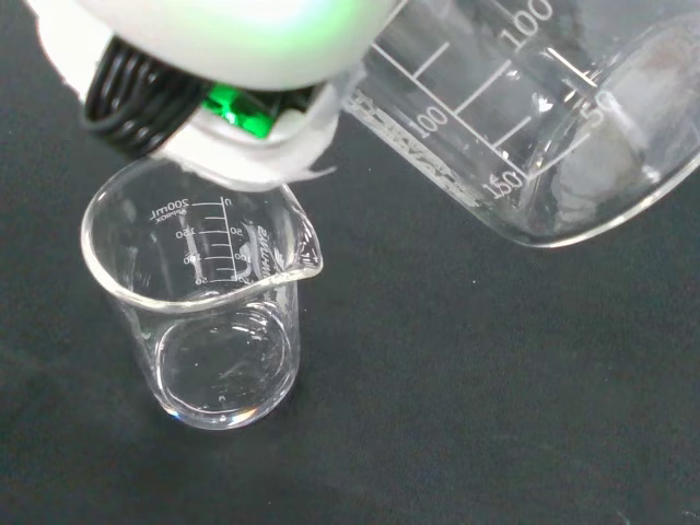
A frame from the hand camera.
From the camera's viewpoint, the closer of the spot at (665, 224) and the spot at (97, 308) is the spot at (97, 308).
The estimated depth of the spot at (217, 349) from the camera is 28.0 cm.
Of the spot at (111, 406) and the spot at (362, 135), the camera is farther from the spot at (362, 135).
For the spot at (500, 273) versus the spot at (182, 453), the deeper object is the spot at (500, 273).
